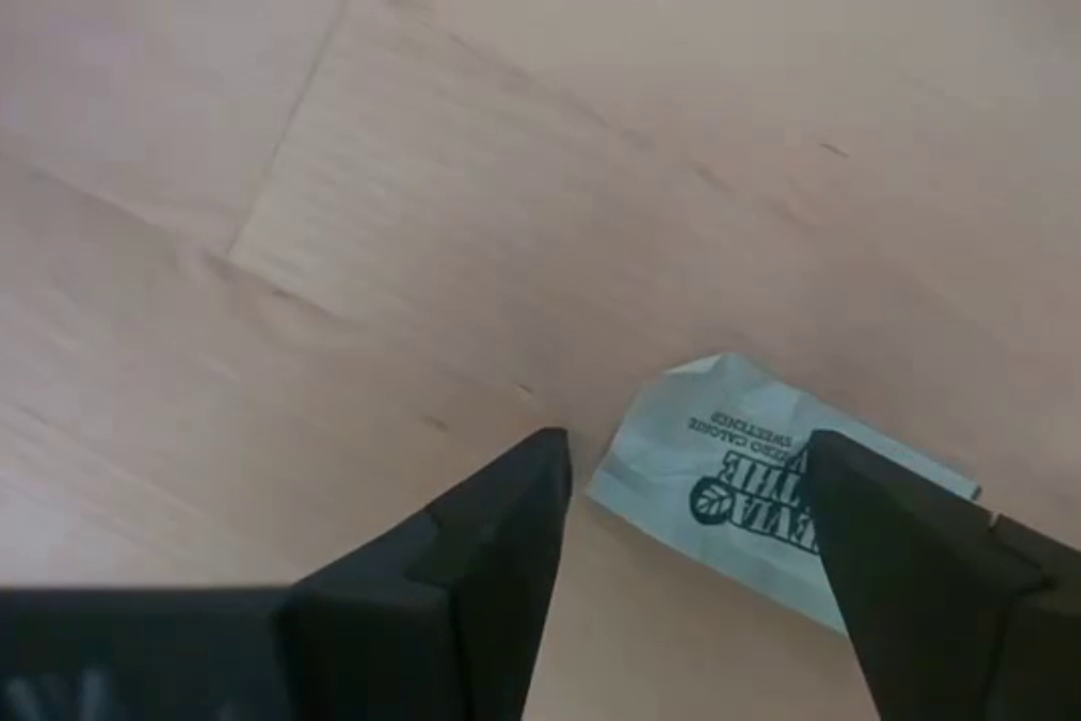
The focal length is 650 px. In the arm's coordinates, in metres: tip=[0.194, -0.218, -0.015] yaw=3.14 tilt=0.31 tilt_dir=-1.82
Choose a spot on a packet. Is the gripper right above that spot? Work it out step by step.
Packet: at (785, 491)
Spot straight below the gripper: (687, 467)
Gap right in the image ≈ 0.017 m
Gap up in the image ≈ -0.004 m
Image right, in the arm's axes = (cos(yaw), sin(yaw)) = (cos(3.14), sin(3.14)) = (-1.000, 0.002)
Image up, in the arm's axes = (-sin(yaw), cos(yaw)) = (-0.002, -1.000)
Move = gap right × image right + gap up × image up = 0.017 × (-1.000, 0.002) + (-0.004) × (-0.002, -1.000) = (-0.017, 0.004) m
Target = tip + move = (0.194, -0.218) + (-0.017, 0.004) = (0.177, -0.214) m
Distance to move = √((-0.017)² + 0.004²) = 0.017 m
Lined up (within 0.02 m)? 0.017 < 0.02, so yes
